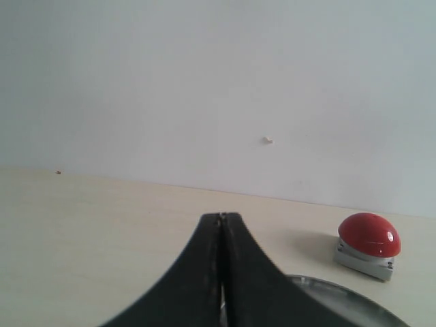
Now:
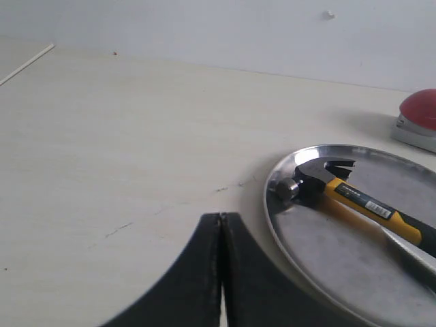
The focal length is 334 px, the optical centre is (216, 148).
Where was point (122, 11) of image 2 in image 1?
[69, 132]
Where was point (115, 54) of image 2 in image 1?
[58, 172]
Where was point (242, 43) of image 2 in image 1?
[189, 162]
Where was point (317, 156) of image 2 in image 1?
hidden
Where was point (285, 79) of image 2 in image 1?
[231, 196]
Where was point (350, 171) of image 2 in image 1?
hidden
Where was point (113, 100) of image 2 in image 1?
[46, 228]
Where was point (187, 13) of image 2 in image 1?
[135, 136]
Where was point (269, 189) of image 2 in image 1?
out of view
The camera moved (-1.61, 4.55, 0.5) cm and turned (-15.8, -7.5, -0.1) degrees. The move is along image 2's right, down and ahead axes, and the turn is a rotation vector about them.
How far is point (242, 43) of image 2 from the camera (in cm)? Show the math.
In image 1: (189, 162)
Lens distortion: small
Corrected for the turn = (189, 162) rotated by (15.8, 7.5, 0.1) degrees = (233, 68)
Disparity in y = 68 - 43 = 25 px
Pixels from centre = 68 - 148 = -80 px
Depth = (focal length * move down - pixels from centre * move ahead) / disparity = (334 * 4.55 - (-80) * 0.5) / 25 = (1519.7 - (-40)) / 25 = 1559.7 / 25 = 62.4 cm
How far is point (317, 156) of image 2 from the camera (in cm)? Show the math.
In image 1: hidden, so can't triangulate
Estimated depth: about 42.5 cm
